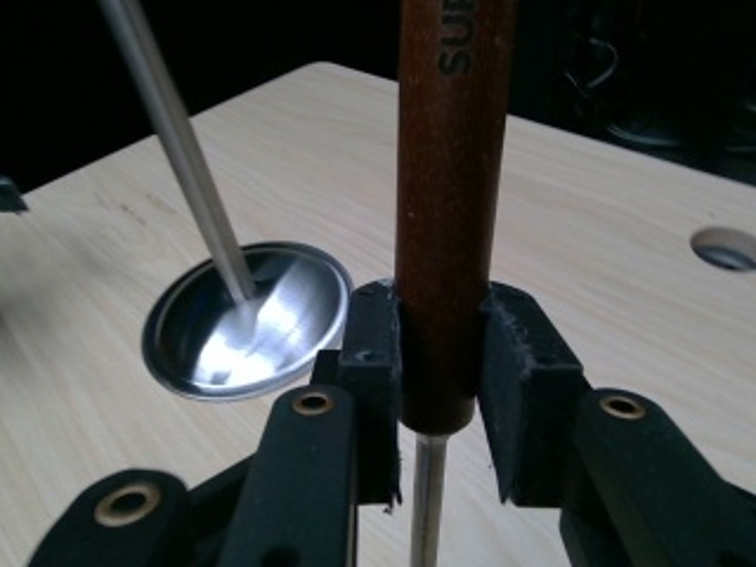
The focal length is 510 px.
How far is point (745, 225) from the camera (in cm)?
36.2
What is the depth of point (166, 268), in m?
0.404
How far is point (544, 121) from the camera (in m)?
1.288
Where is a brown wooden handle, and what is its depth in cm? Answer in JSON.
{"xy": [454, 29], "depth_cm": 7.2}
